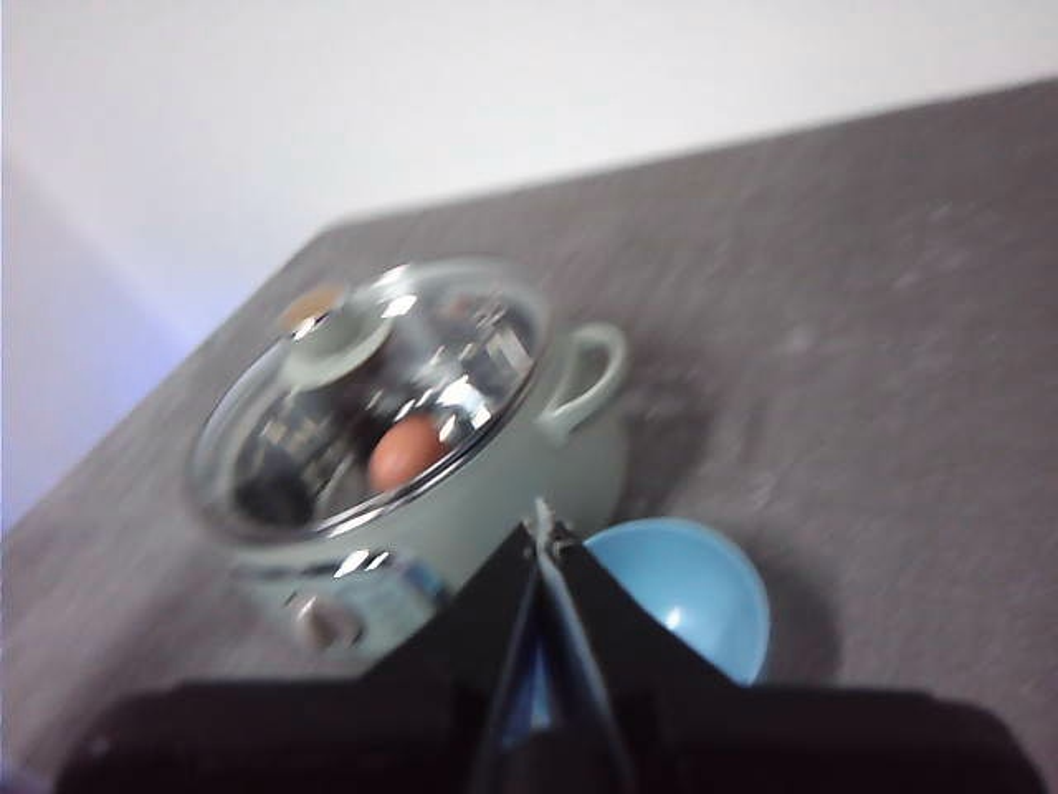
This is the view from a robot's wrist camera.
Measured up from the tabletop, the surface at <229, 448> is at 12 centimetres.
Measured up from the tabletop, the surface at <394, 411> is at 7 centimetres.
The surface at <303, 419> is 10 centimetres above the tabletop.
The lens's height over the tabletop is 35 centimetres.
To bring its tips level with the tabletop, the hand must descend 25 centimetres.
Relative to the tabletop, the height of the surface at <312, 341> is 18 centimetres.
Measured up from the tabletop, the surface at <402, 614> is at 8 centimetres.
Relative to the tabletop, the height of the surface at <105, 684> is 0 centimetres.
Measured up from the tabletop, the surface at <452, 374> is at 7 centimetres.
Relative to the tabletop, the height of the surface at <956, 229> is 0 centimetres.
